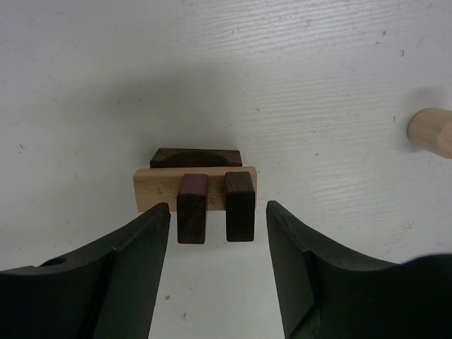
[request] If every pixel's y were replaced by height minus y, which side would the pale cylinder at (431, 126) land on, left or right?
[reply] Right.
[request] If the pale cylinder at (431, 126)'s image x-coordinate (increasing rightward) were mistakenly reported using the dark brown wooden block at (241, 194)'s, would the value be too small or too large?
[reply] Too small.
